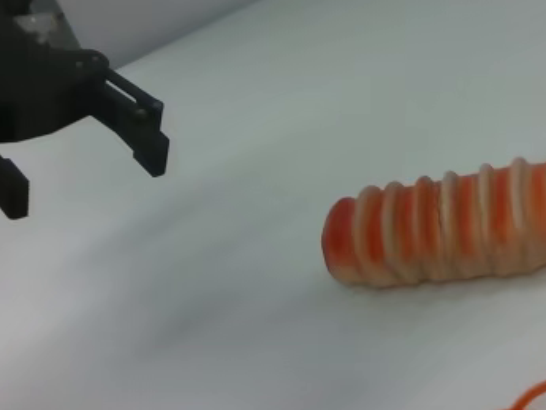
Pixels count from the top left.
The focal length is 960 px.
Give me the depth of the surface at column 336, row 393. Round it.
18 in.
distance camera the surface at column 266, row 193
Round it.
25 in.
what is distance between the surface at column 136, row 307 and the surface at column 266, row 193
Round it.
5 in.
